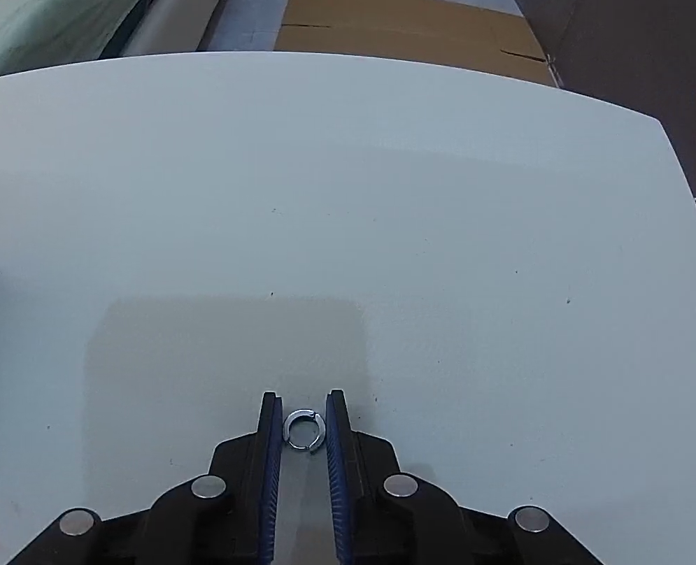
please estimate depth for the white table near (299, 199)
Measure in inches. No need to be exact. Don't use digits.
six inches
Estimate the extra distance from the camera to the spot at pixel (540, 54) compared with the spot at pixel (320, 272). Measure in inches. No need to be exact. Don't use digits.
thirty-two inches
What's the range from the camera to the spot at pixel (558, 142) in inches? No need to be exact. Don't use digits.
seven inches
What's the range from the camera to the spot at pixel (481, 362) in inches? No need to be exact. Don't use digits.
five inches
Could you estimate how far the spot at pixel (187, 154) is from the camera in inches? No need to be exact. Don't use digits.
six inches
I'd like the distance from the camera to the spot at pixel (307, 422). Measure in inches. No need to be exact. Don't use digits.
five inches
